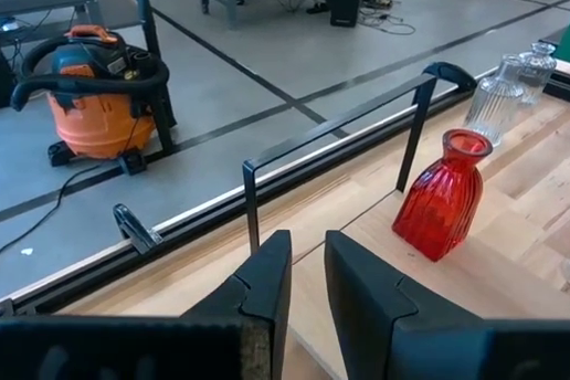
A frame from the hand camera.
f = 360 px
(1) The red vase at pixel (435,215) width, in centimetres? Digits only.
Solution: 5.5
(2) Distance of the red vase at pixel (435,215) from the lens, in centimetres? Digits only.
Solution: 31.0
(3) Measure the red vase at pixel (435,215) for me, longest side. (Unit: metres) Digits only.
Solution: 0.115
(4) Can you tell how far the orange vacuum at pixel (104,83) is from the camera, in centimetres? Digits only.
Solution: 151.9
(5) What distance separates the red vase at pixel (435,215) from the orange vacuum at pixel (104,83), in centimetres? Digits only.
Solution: 156.6
